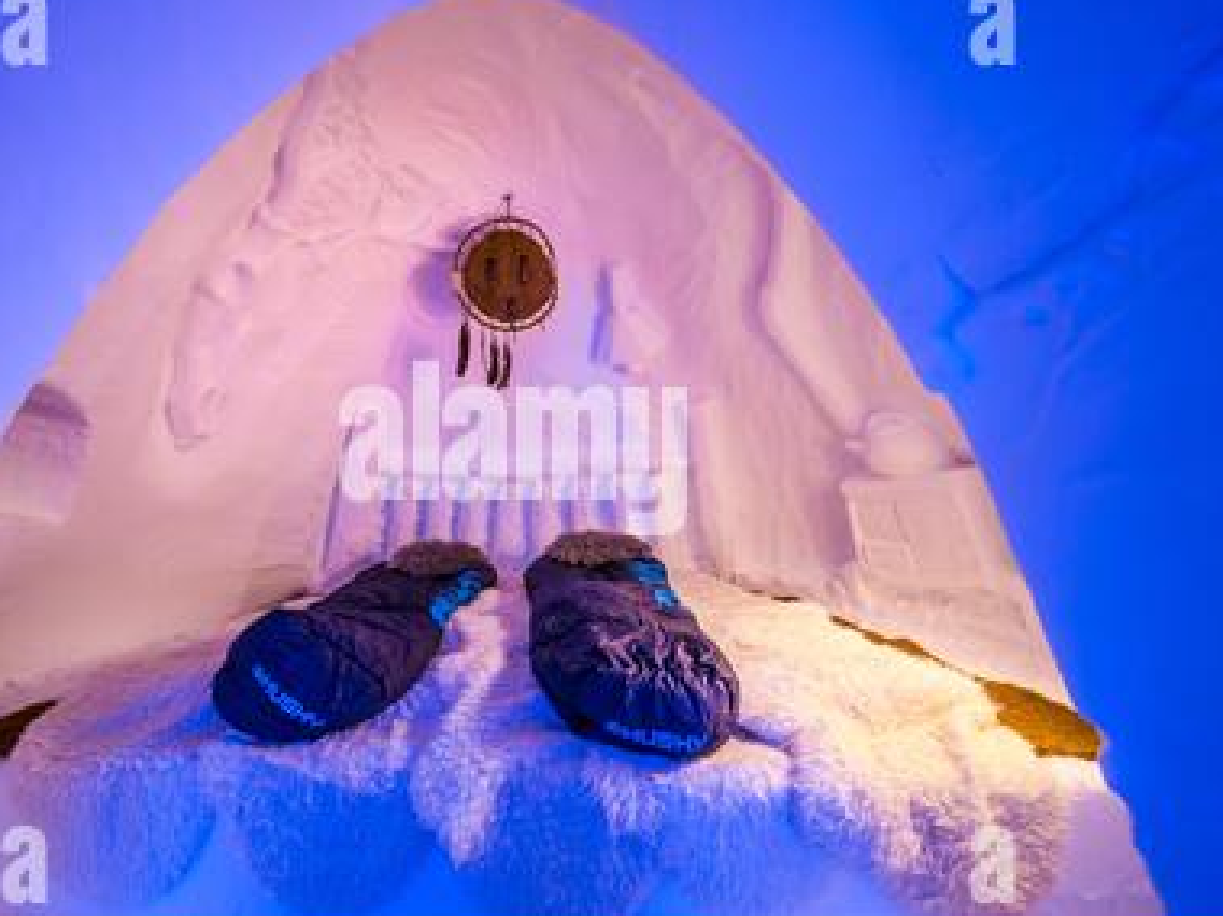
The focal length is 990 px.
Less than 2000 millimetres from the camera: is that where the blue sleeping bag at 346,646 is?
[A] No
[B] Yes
[A]
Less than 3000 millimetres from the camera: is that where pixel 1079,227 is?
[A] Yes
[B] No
[A]
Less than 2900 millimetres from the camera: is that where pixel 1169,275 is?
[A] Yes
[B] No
[A]
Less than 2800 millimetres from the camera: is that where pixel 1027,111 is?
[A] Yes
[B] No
[A]
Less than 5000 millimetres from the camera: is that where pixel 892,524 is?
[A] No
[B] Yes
[B]
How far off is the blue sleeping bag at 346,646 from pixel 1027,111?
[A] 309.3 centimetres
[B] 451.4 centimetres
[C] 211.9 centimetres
[C]
